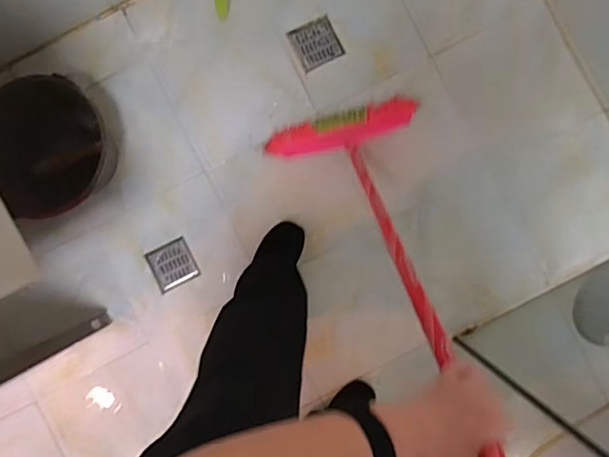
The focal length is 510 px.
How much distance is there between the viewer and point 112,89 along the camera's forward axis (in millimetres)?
1199

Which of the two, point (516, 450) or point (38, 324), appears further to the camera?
point (516, 450)

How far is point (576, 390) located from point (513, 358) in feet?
0.542

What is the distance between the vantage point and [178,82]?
119.9 centimetres

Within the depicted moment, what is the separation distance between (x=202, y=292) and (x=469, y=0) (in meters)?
0.951

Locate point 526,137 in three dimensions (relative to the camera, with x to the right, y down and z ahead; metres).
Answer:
(0.533, -0.219, 1.208)

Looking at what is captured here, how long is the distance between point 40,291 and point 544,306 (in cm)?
116.7

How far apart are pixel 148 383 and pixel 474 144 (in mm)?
964

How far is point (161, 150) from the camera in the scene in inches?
47.54

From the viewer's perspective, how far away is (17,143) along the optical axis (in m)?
1.039

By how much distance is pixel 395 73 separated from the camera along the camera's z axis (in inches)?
46.73

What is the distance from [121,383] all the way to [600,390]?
1.136m

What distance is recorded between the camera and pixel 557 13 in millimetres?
1181

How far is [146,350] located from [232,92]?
64.4cm

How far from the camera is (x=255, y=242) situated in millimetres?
1185

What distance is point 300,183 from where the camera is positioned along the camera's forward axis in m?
1.152

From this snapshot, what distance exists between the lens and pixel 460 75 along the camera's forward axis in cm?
121.9

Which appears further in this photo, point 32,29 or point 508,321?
point 508,321

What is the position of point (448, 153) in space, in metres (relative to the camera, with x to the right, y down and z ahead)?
(0.349, -0.183, 1.223)

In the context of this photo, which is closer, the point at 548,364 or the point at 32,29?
the point at 32,29

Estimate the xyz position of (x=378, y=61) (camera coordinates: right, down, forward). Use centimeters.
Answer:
(17.4, -39.6, 119.0)
